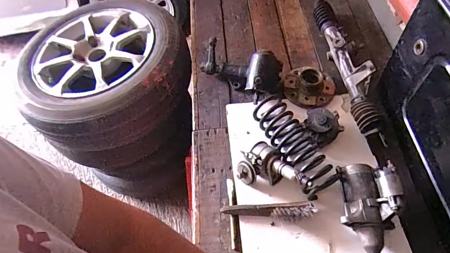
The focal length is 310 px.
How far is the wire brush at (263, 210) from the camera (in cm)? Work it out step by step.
Opposite edges: (221, 212), (316, 207)
True size across the line of sight ≈ 21.4 cm
Apparent size = √((316 - 221)² + (212 - 207)²) = 95 px
Distance = focal length × true size / apparent size = 310 × 21.4 / 95 = 69.8 cm
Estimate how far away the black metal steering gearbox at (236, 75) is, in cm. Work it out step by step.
Opposite edges: (200, 67), (282, 88)
True size across the line of sight ≈ 24.2 cm
Apparent size = √((282 - 200)² + (88 - 67)²) = 85 px
Distance = focal length × true size / apparent size = 310 × 24.2 / 85 = 88.3 cm
